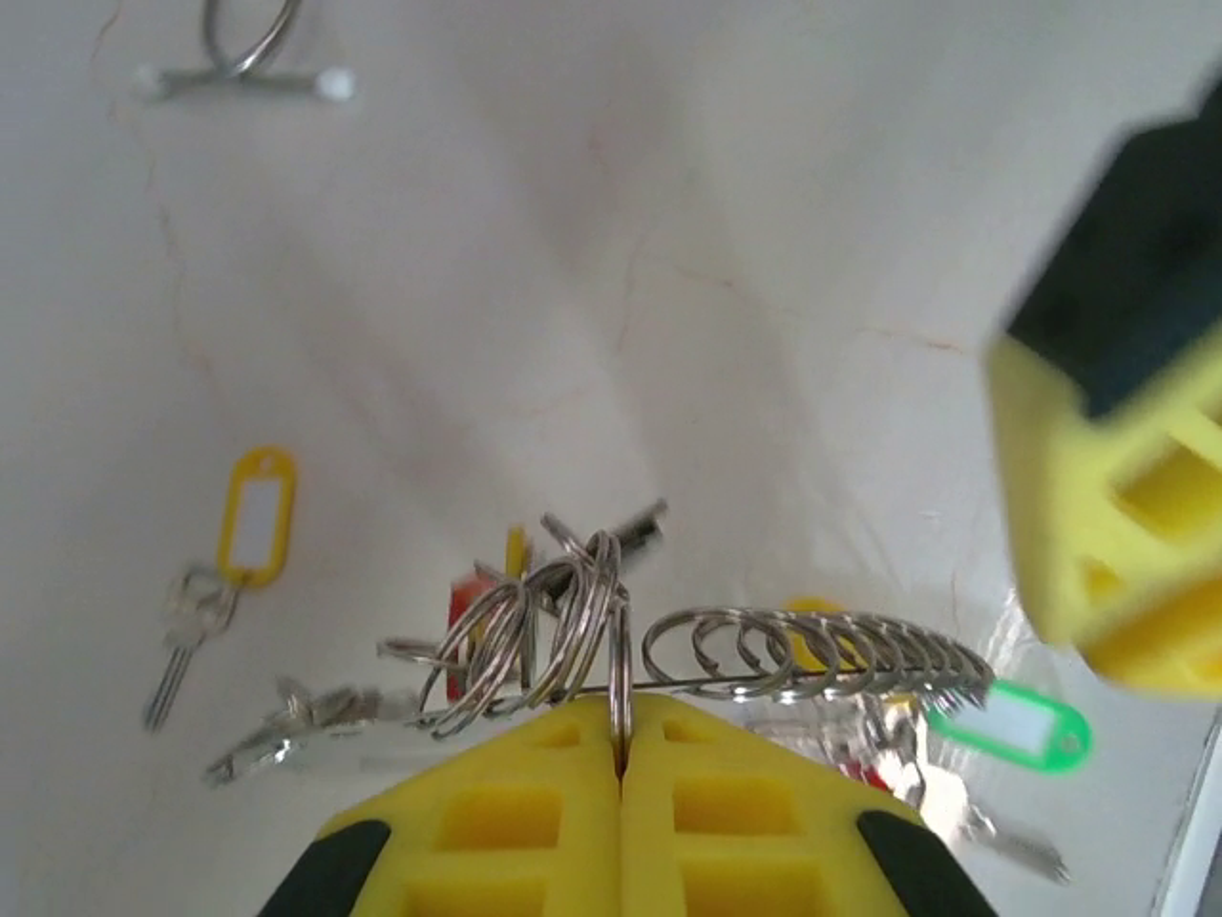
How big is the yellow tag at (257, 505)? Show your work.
True size ≈ 4.7 cm
Endpoints: (247, 586), (265, 448)
Size in pixels = √((265 − 247)² + (586 − 448)²) = 139 px
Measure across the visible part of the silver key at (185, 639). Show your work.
True size ≈ 5.4 cm
Endpoints: (147, 730), (215, 570)
Size in pixels = √((215 − 147)² + (730 − 570)²) = 174 px
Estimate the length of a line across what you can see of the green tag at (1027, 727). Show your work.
True size ≈ 3.9 cm
Endpoints: (966, 705), (1090, 750)
Size in pixels = √((1090 − 966)² + (750 − 705)²) = 132 px
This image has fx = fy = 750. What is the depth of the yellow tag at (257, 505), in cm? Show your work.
Depth = focal length × true size ÷ size in pixels = 750 × 4.7 ÷ 139 = 25.4 cm
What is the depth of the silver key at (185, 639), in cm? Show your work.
Depth = focal length × true size ÷ size in pixels = 750 × 5.4 ÷ 174 = 23.3 cm
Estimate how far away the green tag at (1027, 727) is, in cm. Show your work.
Depth = focal length × true size ÷ size in pixels = 750 × 3.9 ÷ 132 = 22.2 cm
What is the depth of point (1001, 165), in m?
0.270
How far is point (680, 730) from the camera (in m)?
0.082
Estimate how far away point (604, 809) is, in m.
0.066
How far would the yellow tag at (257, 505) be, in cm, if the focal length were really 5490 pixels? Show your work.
Depth = focal length × true size ÷ size in pixels = 5490 × 4.7 ÷ 139 = 185.6 cm
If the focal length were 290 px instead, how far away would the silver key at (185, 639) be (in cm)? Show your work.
Depth = focal length × true size ÷ size in pixels = 290 × 5.4 ÷ 174 = 9.0 cm
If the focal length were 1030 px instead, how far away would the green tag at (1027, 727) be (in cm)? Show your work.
Depth = focal length × true size ÷ size in pixels = 1030 × 3.9 ÷ 132 = 30.4 cm
